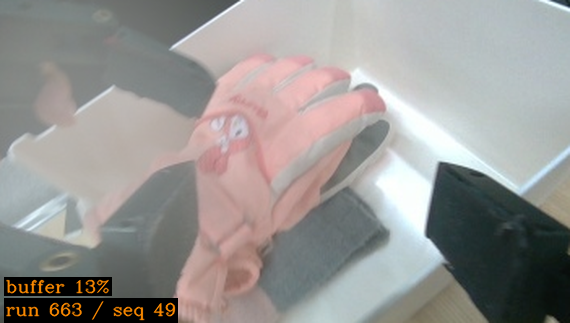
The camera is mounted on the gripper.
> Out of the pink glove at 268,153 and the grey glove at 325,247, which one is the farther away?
grey glove
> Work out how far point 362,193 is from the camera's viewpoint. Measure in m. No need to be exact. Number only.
0.30
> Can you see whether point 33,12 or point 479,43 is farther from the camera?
point 479,43
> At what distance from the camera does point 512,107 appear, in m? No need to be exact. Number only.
0.24
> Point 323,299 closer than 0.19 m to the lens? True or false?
false
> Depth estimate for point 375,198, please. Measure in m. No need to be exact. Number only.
0.30
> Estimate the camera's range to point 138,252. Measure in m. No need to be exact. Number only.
0.07
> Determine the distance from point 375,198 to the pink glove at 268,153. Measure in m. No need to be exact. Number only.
0.12
